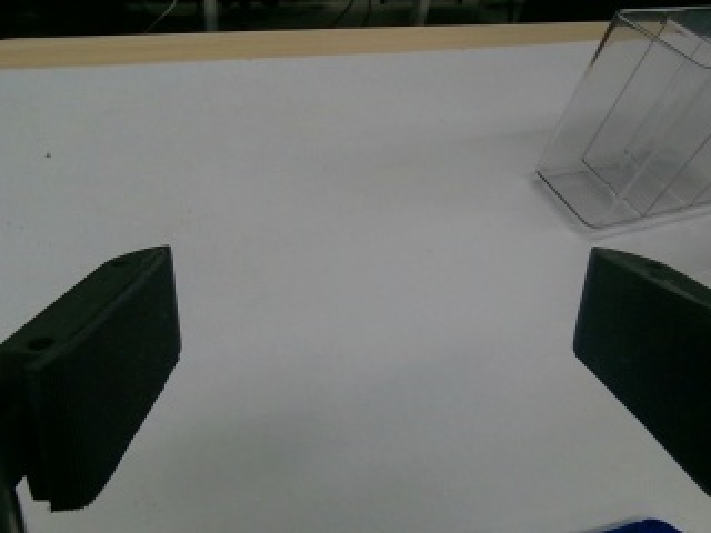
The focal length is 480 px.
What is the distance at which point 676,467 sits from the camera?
20.3cm

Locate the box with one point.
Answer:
[654,123]

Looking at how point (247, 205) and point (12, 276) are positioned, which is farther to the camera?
point (247, 205)

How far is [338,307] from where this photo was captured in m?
0.234

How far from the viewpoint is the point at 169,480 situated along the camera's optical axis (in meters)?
0.171

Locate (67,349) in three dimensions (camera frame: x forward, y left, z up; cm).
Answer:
(6.3, 3.8, -1.1)

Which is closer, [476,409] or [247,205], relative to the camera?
[476,409]

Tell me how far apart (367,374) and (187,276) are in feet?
0.326

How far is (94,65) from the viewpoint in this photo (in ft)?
1.223

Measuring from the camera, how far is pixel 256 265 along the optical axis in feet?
0.799

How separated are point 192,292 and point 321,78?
226 millimetres

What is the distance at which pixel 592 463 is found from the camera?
0.651 ft

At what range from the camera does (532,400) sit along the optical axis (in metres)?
0.214

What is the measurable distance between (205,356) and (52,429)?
14.7 cm

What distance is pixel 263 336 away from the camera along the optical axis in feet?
0.709

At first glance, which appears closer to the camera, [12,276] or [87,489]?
[87,489]

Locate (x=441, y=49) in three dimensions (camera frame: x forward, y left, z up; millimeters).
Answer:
(443, -78, 199)

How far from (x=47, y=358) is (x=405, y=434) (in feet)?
0.515
